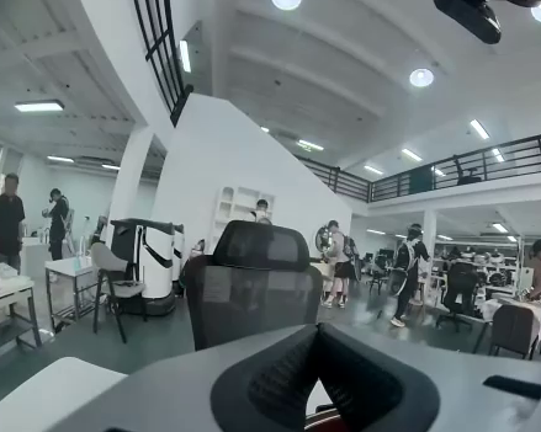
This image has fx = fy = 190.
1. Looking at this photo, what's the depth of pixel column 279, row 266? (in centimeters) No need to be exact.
69 centimeters
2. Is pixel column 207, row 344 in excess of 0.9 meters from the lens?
nope
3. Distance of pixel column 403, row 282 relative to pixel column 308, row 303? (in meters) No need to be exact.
2.33 meters
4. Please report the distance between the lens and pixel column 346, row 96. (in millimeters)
5454 millimeters
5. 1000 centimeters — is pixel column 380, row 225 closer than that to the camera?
yep
